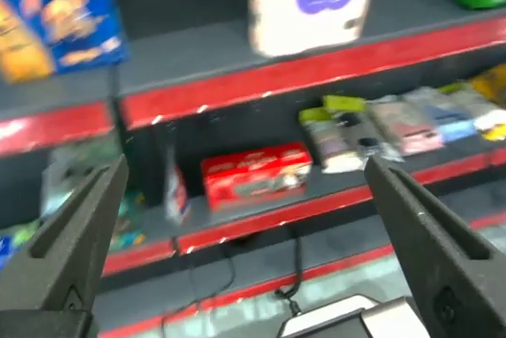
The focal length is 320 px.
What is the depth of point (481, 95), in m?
0.95
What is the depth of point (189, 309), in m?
1.00
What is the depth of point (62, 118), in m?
0.40
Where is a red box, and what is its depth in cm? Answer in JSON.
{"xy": [258, 176], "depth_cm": 69.8}
